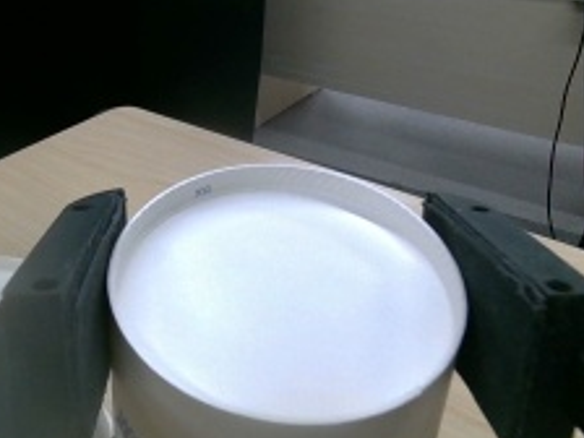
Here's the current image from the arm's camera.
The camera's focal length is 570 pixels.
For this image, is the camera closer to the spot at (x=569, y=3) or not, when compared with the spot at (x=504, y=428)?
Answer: no
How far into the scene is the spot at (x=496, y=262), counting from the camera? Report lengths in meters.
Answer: 0.08 metres
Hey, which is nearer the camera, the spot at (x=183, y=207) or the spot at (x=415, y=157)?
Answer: the spot at (x=183, y=207)
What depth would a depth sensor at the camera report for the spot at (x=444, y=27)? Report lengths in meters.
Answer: 1.45 metres
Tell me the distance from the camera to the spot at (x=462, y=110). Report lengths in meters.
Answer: 1.54 metres
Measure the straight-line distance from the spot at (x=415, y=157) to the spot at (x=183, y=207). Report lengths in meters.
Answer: 1.66 metres
